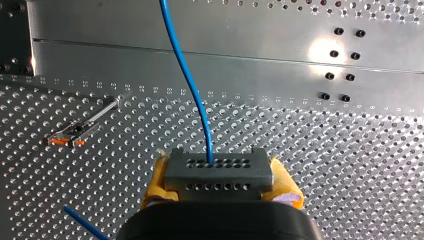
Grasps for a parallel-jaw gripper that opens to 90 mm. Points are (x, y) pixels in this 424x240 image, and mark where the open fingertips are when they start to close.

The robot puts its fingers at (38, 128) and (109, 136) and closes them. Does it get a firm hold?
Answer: Yes

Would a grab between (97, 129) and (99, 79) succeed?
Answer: No

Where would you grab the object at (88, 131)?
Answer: [[73, 155], [75, 108]]

